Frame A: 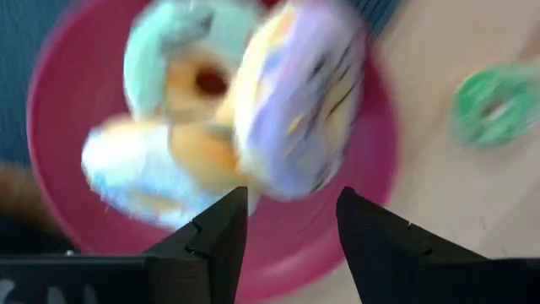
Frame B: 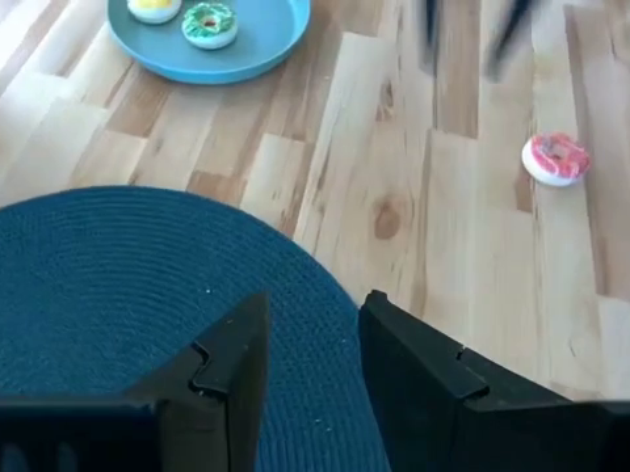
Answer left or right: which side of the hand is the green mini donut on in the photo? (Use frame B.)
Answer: left
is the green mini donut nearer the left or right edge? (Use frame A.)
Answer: right
